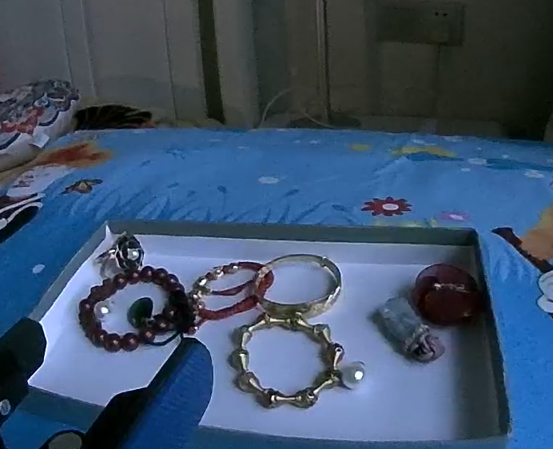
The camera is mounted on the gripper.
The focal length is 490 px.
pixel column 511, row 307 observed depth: 301 millimetres.
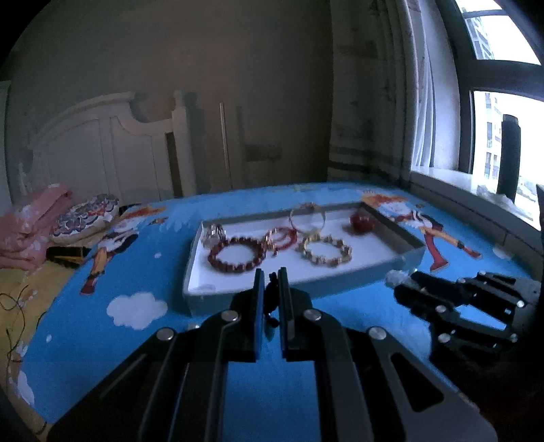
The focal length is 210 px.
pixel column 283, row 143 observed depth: 996 millimetres.
